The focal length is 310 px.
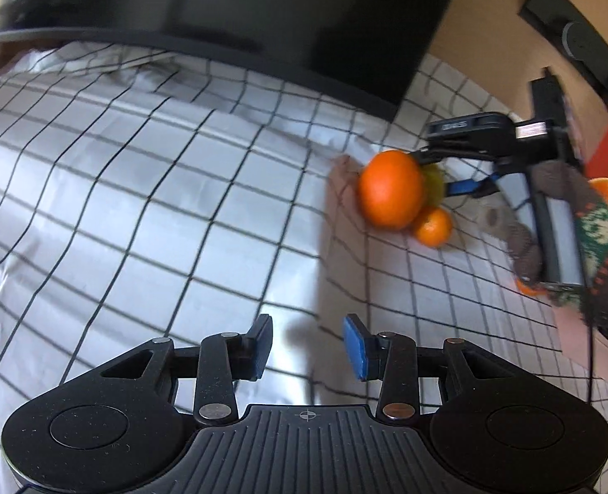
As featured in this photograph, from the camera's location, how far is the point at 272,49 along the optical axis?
0.247 meters

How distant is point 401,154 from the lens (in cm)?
28.1

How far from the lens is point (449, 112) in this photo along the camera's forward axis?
1.264 ft

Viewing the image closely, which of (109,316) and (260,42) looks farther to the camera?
(260,42)

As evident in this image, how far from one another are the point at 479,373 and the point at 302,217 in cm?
16.4

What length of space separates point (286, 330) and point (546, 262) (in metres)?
0.201

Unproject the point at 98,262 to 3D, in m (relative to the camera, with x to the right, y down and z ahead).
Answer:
(-0.134, 0.010, 0.171)

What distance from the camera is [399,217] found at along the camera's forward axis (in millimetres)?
276

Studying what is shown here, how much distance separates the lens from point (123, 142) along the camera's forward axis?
0.673ft

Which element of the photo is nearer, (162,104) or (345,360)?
(345,360)

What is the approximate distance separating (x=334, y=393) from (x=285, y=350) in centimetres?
4.3

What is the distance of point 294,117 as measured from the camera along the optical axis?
354mm

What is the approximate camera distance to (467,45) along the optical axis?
31.7 centimetres

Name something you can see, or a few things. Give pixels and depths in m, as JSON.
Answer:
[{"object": "checked cloth", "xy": [138, 203], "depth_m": 0.187}, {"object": "yellow-green fruit", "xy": [434, 183], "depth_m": 0.315}, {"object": "dark monitor", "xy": [263, 25], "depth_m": 0.232}]

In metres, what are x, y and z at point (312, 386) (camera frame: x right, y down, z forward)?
(0.005, 0.080, 0.166)

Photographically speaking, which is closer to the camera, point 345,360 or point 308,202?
point 345,360

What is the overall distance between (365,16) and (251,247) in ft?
0.734

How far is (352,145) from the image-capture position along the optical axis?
1.153 feet
